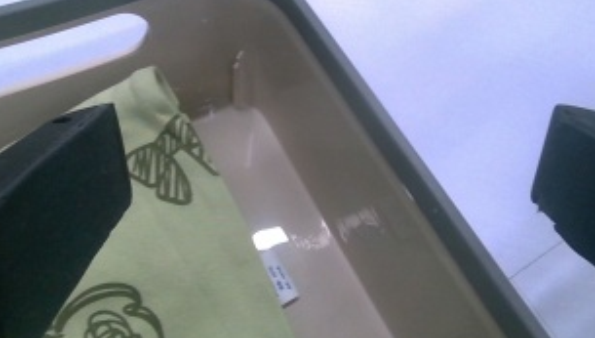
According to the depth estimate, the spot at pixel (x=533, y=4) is 312mm from the camera.
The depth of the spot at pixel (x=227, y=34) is 196mm.
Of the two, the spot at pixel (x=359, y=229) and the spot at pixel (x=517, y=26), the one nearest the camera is the spot at pixel (x=359, y=229).
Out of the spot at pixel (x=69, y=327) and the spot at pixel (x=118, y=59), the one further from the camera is the spot at pixel (x=118, y=59).
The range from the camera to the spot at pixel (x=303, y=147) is 204mm.
